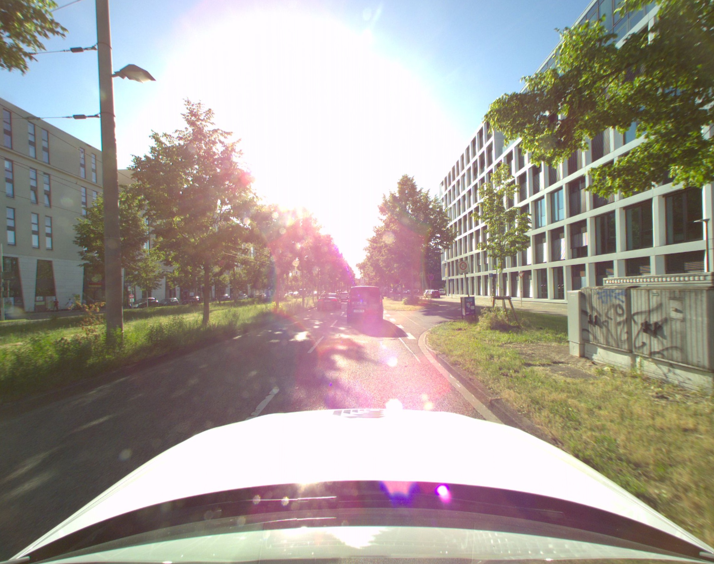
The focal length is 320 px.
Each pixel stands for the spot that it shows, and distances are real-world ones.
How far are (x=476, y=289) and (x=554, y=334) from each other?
135 feet

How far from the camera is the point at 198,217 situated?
32.0 ft

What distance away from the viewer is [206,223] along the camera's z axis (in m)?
9.82

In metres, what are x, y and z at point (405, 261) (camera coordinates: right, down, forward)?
(4.94, -2.07, 32.55)

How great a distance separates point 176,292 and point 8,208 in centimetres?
3501

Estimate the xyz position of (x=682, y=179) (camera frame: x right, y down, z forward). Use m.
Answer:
(4.67, -1.45, 4.61)

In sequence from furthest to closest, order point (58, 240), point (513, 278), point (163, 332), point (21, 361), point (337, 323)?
1. point (58, 240)
2. point (513, 278)
3. point (337, 323)
4. point (163, 332)
5. point (21, 361)

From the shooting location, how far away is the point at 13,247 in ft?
124

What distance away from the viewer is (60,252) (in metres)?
43.8

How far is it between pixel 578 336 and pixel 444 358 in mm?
2790

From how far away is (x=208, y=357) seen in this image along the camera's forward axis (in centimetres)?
747

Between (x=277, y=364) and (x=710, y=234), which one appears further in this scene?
(x=710, y=234)

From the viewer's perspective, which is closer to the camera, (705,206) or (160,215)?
(160,215)

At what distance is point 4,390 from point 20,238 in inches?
2005

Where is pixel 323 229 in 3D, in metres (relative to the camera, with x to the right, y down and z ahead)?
(-3.50, -5.27, 32.24)

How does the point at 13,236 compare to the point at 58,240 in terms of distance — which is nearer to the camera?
the point at 13,236

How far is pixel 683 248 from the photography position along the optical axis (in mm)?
17169

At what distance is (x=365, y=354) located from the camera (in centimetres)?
757

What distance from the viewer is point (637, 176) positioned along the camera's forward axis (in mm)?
4472

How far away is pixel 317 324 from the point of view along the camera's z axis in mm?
14161

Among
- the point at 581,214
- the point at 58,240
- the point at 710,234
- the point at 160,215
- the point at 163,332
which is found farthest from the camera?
the point at 58,240

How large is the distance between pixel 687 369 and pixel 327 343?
7.28m

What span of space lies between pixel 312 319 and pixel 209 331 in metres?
7.49
